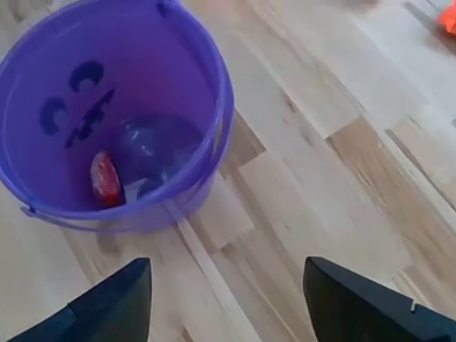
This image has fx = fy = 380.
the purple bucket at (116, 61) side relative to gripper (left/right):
left
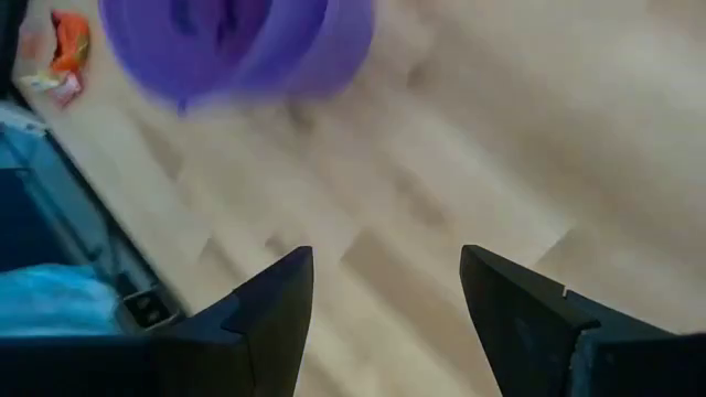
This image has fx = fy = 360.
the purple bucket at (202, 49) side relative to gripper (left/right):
left
